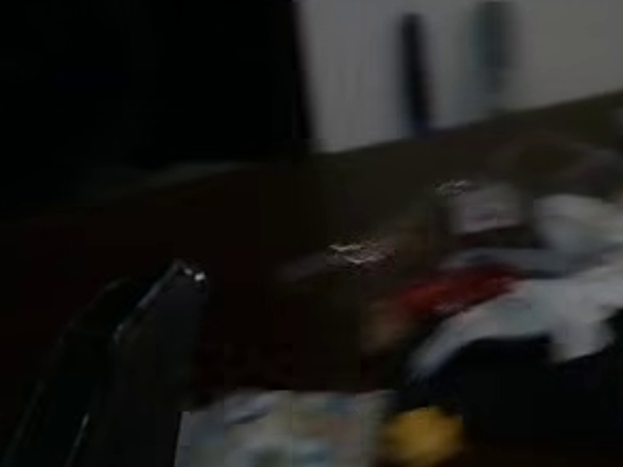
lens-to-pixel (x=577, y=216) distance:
47.5cm
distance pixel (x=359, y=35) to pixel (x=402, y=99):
7.4cm
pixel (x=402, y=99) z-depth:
82.6cm
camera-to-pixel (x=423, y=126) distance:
82.4cm
